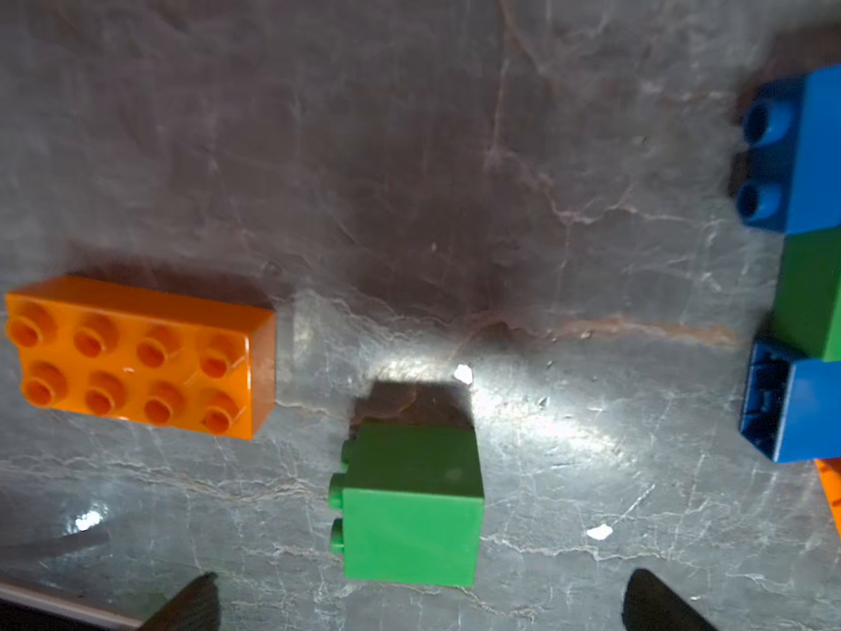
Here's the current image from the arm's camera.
Q1. Horizontally speaking, is the green lego near [408, 489] between the orange brick near [125, 353] and the left edge of the image?
A1. No

Q2. Explaining to a person looking back at the camera: is the orange brick near [125, 353] on their left or right relative to the green lego near [408, 489]?
A2. Right

